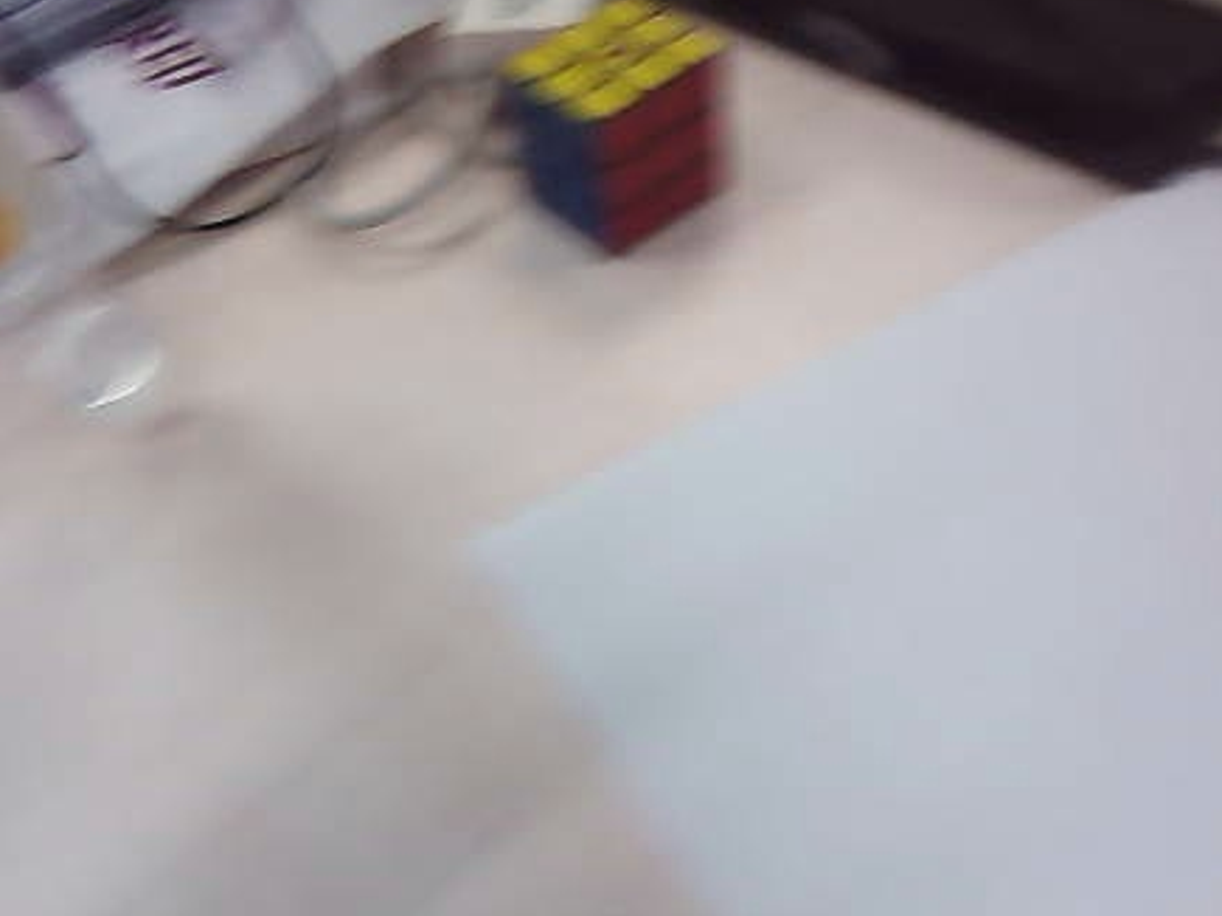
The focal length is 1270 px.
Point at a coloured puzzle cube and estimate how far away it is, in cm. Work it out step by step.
Location: (613, 96)
Opposite edges: (577, 25), (681, 215)
Span in pixels = √((681 - 577)² + (215 - 25)²) = 217 px
Physical span ≈ 7.8 cm
Distance from the camera = focal length × physical span / span in pixels = 1270 × 7.8 / 217 = 45.6 cm
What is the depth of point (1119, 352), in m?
0.409
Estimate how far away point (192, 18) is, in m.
0.585
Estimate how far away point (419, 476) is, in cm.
43.4
